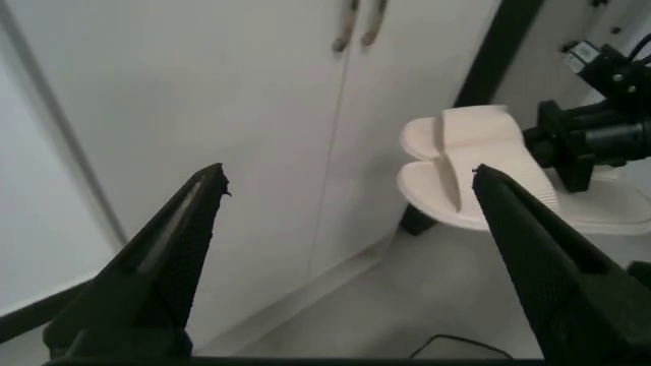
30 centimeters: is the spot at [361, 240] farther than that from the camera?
Yes
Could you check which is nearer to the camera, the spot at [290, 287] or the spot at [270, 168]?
spot at [270, 168]
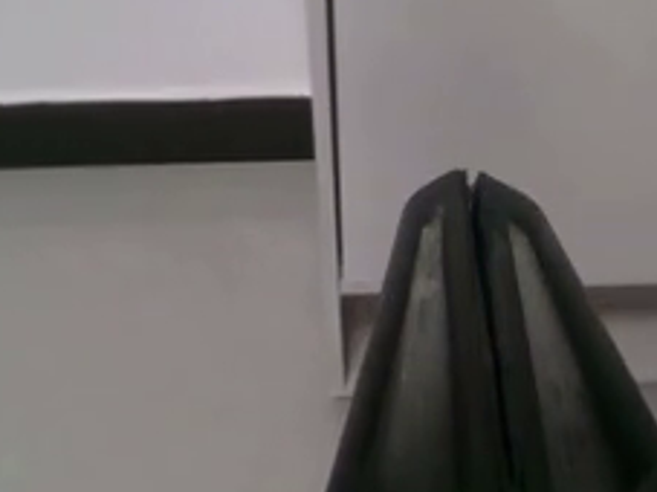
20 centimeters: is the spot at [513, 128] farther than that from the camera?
Yes
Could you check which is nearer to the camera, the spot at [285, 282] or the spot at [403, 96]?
spot at [403, 96]
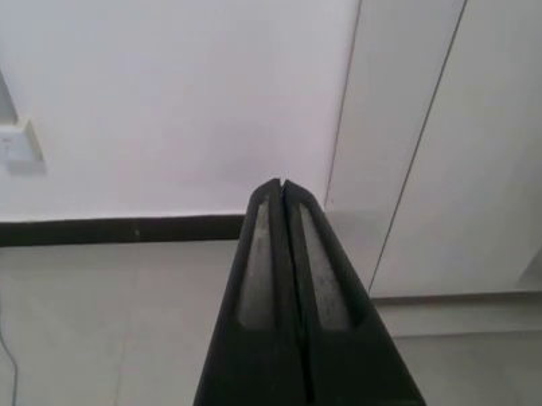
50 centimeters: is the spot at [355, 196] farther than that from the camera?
Yes
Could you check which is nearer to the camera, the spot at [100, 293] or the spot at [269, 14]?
spot at [269, 14]
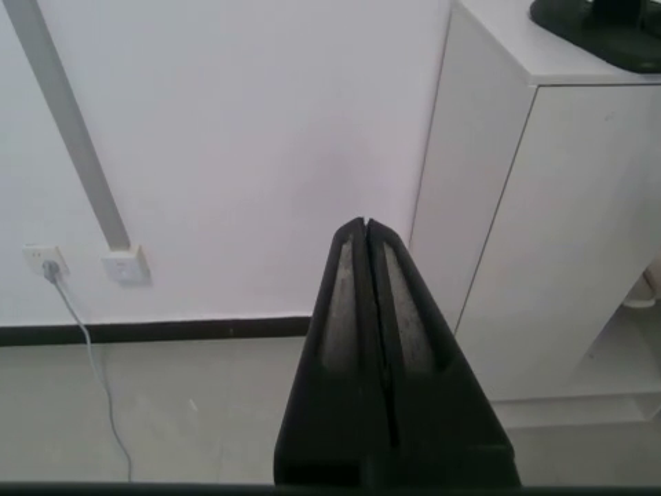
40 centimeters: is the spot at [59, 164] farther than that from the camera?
Yes
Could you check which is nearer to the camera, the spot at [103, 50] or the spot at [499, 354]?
spot at [103, 50]
